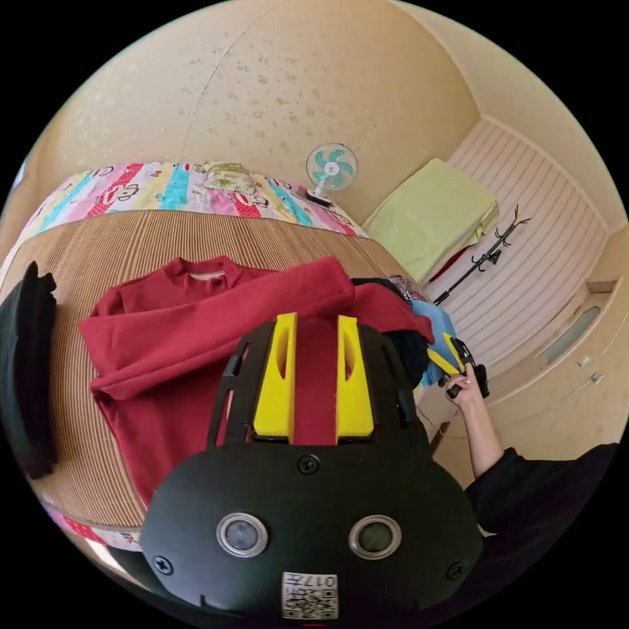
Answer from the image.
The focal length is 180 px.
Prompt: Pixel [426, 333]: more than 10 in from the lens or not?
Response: yes

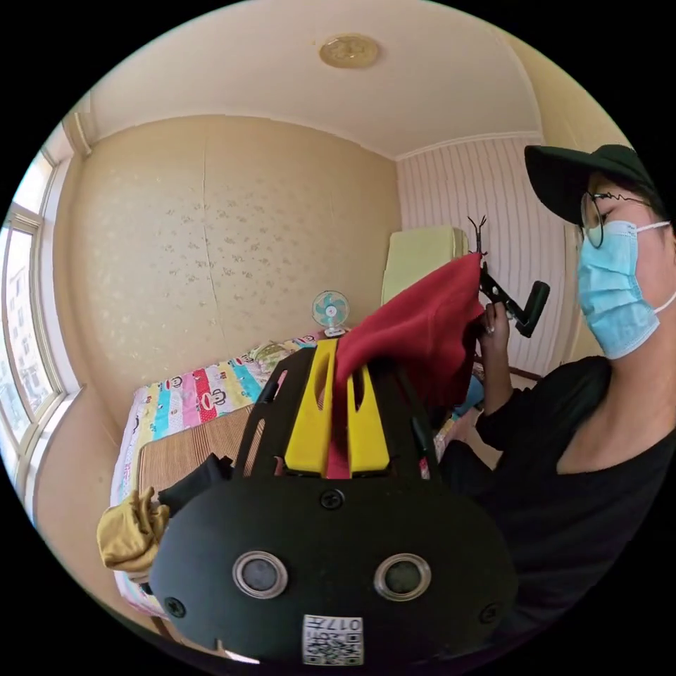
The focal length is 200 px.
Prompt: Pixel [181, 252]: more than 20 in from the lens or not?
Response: yes

